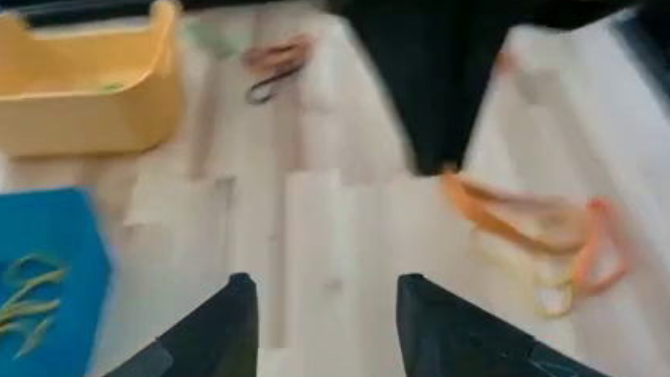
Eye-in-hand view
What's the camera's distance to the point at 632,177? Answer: approx. 413 millimetres
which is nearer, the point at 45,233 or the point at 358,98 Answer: the point at 45,233
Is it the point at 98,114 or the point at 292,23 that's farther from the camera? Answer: the point at 292,23
